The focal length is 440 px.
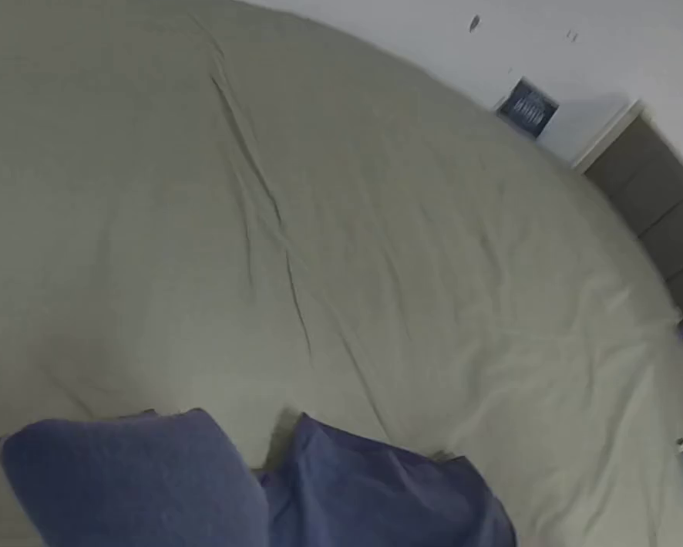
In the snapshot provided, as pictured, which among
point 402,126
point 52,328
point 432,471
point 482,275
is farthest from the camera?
point 402,126

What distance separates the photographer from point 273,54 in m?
0.599

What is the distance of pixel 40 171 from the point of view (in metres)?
0.299

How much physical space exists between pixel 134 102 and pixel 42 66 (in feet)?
0.438

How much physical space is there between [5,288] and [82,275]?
0.055 metres

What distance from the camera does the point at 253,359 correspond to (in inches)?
11.13

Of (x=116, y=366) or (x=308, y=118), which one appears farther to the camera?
(x=308, y=118)

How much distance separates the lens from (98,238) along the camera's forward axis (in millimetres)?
284

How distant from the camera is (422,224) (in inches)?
18.49

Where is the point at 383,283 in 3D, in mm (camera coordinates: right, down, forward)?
(36, 8, 385)

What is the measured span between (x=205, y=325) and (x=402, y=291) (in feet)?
0.596

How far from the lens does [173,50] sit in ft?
1.649

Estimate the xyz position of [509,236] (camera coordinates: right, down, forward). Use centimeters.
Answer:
(21.8, -5.5, 55.7)

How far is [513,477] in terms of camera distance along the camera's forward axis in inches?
13.24

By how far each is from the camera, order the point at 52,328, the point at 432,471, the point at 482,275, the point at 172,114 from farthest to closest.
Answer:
the point at 482,275 > the point at 172,114 > the point at 432,471 > the point at 52,328

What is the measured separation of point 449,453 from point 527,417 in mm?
119

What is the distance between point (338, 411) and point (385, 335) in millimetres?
85

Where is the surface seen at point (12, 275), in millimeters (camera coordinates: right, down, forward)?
(-215, -10, 237)

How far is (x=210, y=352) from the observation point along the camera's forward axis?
0.271 metres

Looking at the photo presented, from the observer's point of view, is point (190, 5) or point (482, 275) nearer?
point (482, 275)

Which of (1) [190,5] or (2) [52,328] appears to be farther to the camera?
(1) [190,5]

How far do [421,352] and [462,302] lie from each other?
0.092 m

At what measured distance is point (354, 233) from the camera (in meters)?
0.408
